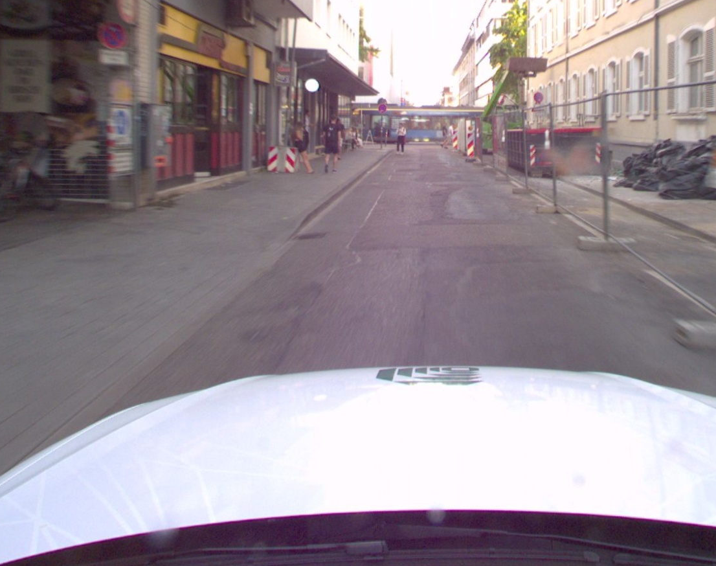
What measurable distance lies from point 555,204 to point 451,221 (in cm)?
241

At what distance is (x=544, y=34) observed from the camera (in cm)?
3304

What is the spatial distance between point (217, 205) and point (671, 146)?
37.6ft

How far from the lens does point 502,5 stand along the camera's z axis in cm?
5926

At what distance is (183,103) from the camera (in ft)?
41.8

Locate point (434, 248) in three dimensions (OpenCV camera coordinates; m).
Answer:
(1.00, -0.44, 8.15)

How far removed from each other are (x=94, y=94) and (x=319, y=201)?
457 cm

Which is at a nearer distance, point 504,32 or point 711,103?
point 711,103

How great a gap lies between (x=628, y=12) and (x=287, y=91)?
12.0 m

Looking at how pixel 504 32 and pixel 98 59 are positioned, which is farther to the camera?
pixel 504 32

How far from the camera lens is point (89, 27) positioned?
33.4 feet

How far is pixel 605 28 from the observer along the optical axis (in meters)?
21.8

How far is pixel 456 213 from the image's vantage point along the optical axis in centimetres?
1102

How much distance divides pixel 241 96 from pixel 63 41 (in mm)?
6549

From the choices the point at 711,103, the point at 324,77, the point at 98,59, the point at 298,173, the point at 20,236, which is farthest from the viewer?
the point at 324,77

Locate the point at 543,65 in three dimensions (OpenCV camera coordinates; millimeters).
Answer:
(9960, -11299, 31311)

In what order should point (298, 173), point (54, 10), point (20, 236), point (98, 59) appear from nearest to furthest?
point (20, 236) → point (98, 59) → point (54, 10) → point (298, 173)

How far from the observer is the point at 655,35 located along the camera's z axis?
16850 millimetres

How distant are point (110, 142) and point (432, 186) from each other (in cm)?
853

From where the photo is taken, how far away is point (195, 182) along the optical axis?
13.5 m

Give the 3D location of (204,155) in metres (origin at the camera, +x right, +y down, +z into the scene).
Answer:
(-3.56, -2.94, 14.82)

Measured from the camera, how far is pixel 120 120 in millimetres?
9664

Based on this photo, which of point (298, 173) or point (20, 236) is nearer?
point (20, 236)
